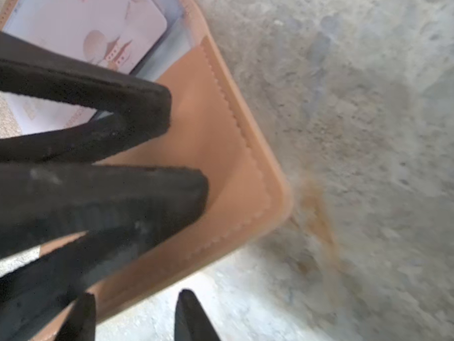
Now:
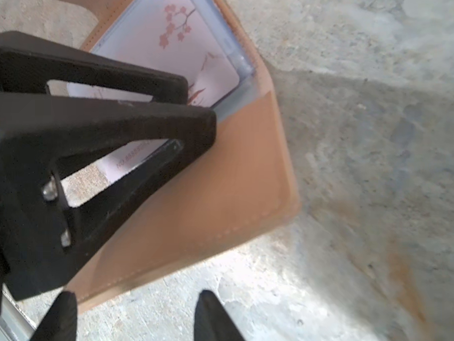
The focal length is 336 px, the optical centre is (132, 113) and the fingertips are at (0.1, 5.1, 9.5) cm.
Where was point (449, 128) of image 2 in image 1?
[365, 38]
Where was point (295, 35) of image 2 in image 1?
out of view
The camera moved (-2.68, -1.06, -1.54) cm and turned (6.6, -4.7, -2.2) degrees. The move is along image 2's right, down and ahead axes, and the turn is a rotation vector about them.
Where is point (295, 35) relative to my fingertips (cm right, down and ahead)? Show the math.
In image 1: out of view, so can't triangulate
Estimated depth ≈ 13.8 cm
Right of the camera ≈ 6.7 cm
Down from the camera ≈ -3.0 cm
From the fingertips = (right, down, depth) − fingertips = (6.7, -3.0, 13.8) − (0.1, 5.1, 9.5) = (6.6, -8.1, 4.3) cm
If I closed now, would that point be between the fingertips? no
